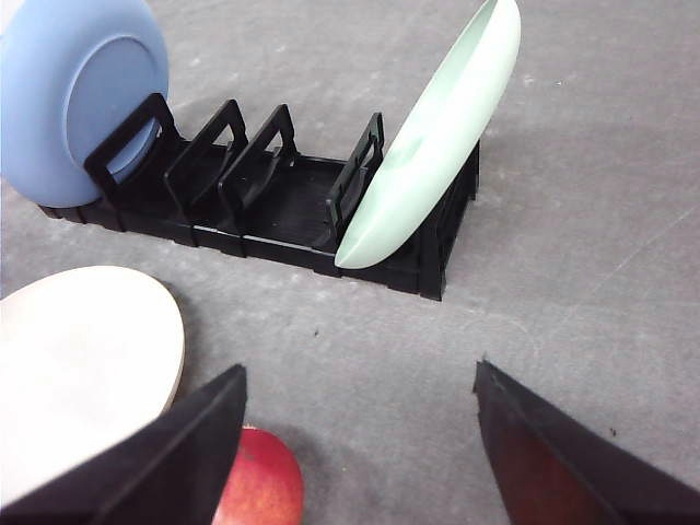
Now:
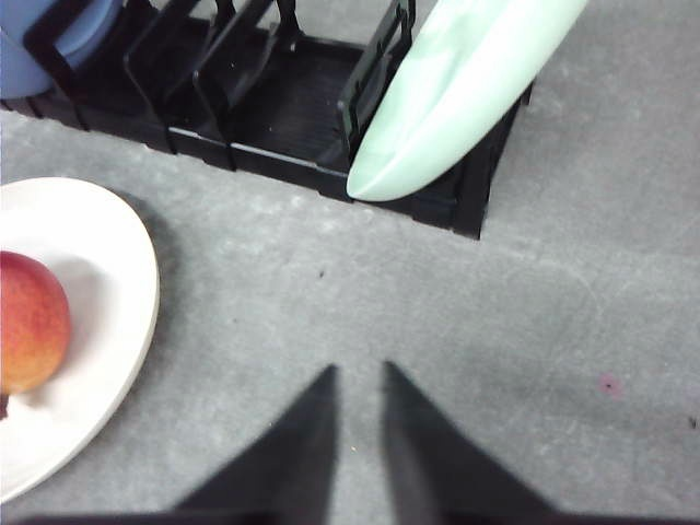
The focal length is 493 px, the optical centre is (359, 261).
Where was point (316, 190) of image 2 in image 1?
[311, 269]
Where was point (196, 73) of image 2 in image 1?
[220, 183]
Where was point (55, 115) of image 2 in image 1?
[97, 220]
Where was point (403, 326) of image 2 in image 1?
[382, 370]
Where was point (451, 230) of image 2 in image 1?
[418, 294]
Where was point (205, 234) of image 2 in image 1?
[220, 307]
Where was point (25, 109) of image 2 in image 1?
[73, 217]
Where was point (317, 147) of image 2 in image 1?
[311, 235]
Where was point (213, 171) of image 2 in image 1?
[228, 258]
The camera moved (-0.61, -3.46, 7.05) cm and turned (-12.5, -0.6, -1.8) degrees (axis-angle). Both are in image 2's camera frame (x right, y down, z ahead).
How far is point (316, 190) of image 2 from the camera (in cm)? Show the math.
In image 1: (311, 269)
Lens distortion: small
Corrected for the turn = (311, 269) rotated by (12.5, 0.6, 1.8) degrees = (317, 159)
Disparity in y = 159 − 190 = -31 px
Pixels from centre = 159 − 261 = -102 px
Depth = (focal length × move down − pixels from centre × move ahead) ÷ disparity = (493 × (-3.46) − (-102) × 7.05) ÷ (-31) = (-1705.78 − (-719.1)) ÷ (-31) = -986.68 ÷ (-31) = 31.8 cm
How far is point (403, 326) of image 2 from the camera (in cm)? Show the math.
In image 1: (382, 370)
Lens distortion: small
Corrected for the turn = (382, 370) rotated by (12.5, 0.6, 1.8) degrees = (385, 261)
Disparity in y = 261 − 326 = -65 px
Pixels from centre = 261 − 261 = 0 px
Depth = (focal length × move down − pixels from centre × move ahead) ÷ disparity = (493 × (-3.46) − 0 × 7.05) ÷ (-65) = (-1705.78 − 0) ÷ (-65) = -1705.78 ÷ (-65) = 26.2 cm
